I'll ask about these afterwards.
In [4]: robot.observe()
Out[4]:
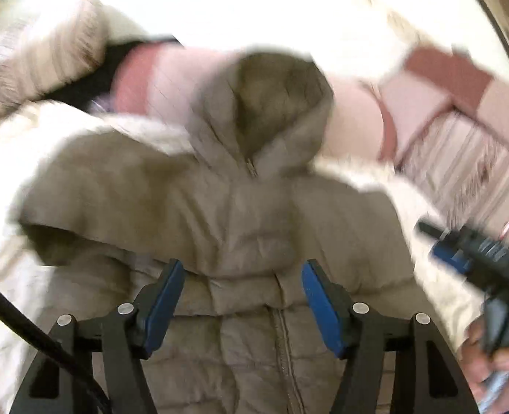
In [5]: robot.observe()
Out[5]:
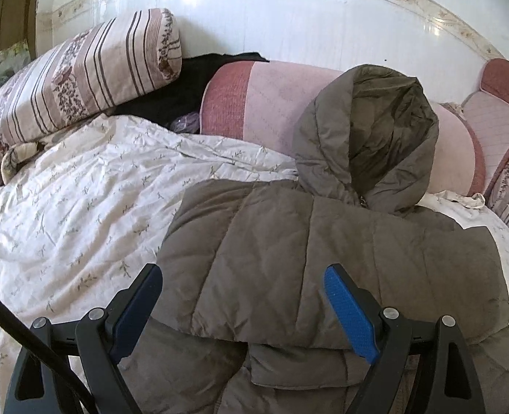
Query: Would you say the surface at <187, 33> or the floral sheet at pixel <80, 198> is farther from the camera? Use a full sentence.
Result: Of the surface at <187, 33> and the floral sheet at pixel <80, 198>, the more distant from the viewpoint is the surface at <187, 33>.
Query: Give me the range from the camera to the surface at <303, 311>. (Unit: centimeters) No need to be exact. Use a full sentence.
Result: By my estimate, the surface at <303, 311> is 15 centimeters from the camera.
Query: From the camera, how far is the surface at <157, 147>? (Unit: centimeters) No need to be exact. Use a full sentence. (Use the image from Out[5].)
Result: The photo places the surface at <157, 147> at a depth of 41 centimeters.
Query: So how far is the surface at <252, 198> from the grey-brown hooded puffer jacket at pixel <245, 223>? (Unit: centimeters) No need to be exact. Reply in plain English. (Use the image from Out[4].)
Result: Straight-line distance, the surface at <252, 198> to the grey-brown hooded puffer jacket at pixel <245, 223>: 5 centimeters.
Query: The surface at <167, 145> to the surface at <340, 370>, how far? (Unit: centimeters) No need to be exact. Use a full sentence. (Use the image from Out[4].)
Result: A string stretched from the surface at <167, 145> to the surface at <340, 370> would measure 47 centimeters.
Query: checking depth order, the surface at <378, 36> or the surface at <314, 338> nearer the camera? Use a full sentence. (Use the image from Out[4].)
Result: When the surface at <378, 36> and the surface at <314, 338> are compared by distance to the camera, the closer is the surface at <314, 338>.
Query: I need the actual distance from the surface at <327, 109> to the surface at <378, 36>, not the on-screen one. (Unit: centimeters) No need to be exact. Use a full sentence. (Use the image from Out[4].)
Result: Measured in 3D, the distance from the surface at <327, 109> to the surface at <378, 36> is 58 centimeters.
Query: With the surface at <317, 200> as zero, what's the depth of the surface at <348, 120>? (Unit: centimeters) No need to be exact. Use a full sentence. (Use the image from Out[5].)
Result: Along the optical axis, the surface at <348, 120> is offset behind the surface at <317, 200> by 4 centimeters.
